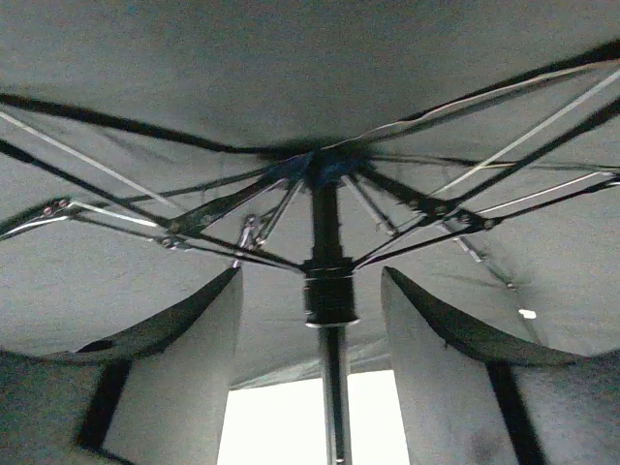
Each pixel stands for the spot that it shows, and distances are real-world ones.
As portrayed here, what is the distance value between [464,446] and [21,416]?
70 mm

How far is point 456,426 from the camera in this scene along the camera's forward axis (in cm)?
6.5

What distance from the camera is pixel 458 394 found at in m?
0.064

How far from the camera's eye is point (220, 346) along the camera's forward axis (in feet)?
0.346

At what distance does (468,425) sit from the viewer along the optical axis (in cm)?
6.1

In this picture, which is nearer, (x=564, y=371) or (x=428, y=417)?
(x=564, y=371)

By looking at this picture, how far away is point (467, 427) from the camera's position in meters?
0.062

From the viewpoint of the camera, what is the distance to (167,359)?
73 mm

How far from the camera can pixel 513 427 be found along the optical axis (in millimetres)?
53

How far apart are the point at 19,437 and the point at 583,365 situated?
2.39 inches

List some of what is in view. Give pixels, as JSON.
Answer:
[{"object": "runner", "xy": [331, 291]}]

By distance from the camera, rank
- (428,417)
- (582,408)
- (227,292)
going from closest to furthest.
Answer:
(582,408), (428,417), (227,292)

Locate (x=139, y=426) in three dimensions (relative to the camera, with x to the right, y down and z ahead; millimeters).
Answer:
(-29, 34, 63)

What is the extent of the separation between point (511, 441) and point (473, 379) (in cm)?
1.0

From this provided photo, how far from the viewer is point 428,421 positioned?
0.081m

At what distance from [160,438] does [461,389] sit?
5.4 centimetres

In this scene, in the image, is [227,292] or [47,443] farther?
[227,292]

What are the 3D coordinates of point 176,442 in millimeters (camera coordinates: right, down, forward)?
(-27, 43, 74)
